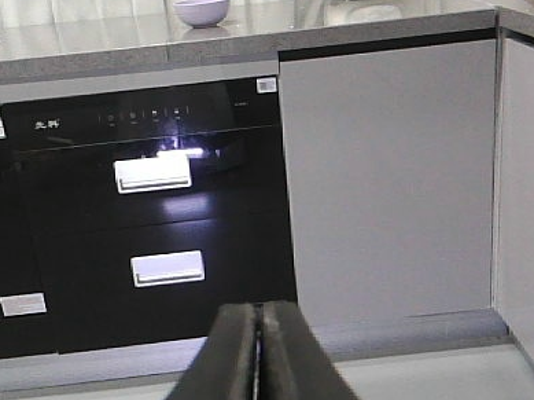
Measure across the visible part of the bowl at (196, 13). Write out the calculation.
Physical span ≈ 11.7 cm
Edges: (176, 15), (228, 10)
Apparent span = √((228 - 176)² + (15 - 10)²) = 52 px
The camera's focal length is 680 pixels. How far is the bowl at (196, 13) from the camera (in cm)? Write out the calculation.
Distance = focal length × physical span / apparent span = 680 × 11.7 / 52 = 153.0 cm
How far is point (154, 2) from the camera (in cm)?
196.8
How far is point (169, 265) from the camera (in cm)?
158.5
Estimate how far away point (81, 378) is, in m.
1.690
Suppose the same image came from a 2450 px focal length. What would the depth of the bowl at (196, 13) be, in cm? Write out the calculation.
Distance = focal length × physical span / apparent span = 2450 × 11.7 / 52 = 551.2 cm
